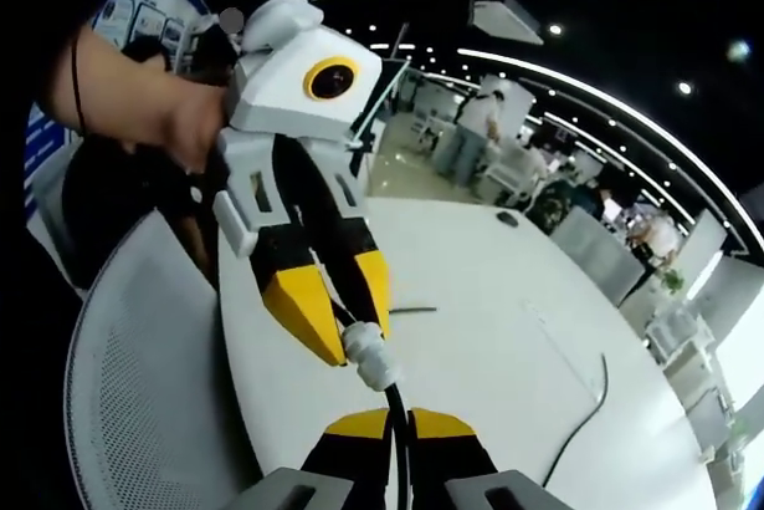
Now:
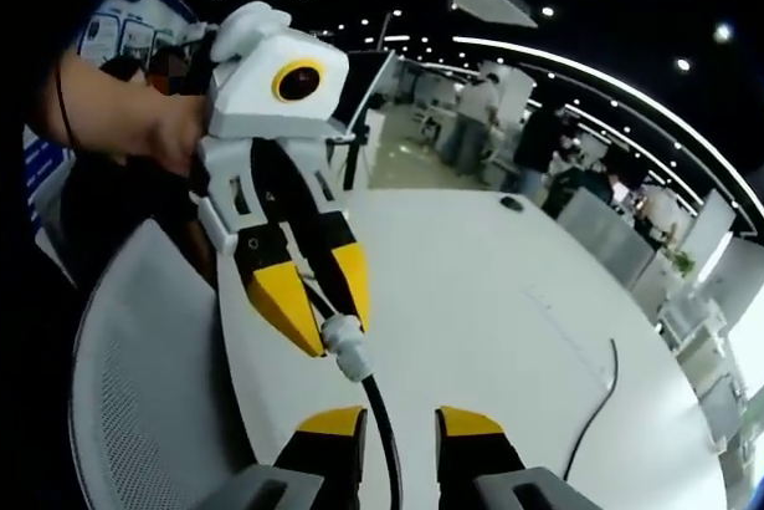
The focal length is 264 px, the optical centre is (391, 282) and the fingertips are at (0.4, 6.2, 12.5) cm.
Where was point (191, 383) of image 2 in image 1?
[193, 387]
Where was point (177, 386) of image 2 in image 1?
[177, 388]
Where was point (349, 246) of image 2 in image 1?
[371, 254]
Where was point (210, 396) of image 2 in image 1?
[210, 400]
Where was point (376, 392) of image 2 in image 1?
[397, 400]
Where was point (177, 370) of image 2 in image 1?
[177, 371]
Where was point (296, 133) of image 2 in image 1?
[320, 134]
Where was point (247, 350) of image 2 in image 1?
[248, 355]
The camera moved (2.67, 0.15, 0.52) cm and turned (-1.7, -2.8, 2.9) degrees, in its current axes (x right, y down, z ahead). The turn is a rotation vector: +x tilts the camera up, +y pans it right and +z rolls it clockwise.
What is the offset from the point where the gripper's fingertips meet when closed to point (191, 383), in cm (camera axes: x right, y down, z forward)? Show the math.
In image 1: (193, 387)
Lens distortion: too large to triangulate
Estimated depth ≈ 22.1 cm
Right of the camera ≈ -22.9 cm
Down from the camera ≈ 11.6 cm
From the fingertips = (right, down, depth) - fingertips = (-22.9, 11.6, 22.1) - (0.4, 6.2, 12.5) = (-23.3, 5.4, 9.6) cm
If I closed now, would that point be between the fingertips? no
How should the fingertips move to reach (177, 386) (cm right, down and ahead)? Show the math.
In image 1: (177, 388)
Lens distortion: too large to triangulate
Estimated depth ≈ 19.6 cm
Right of the camera ≈ -23.0 cm
Down from the camera ≈ 11.1 cm
From the fingertips = (right, down, depth) - fingertips = (-23.0, 11.1, 19.6) - (0.4, 6.2, 12.5) = (-23.4, 4.9, 7.1) cm
If I closed now, would that point be between the fingertips? no
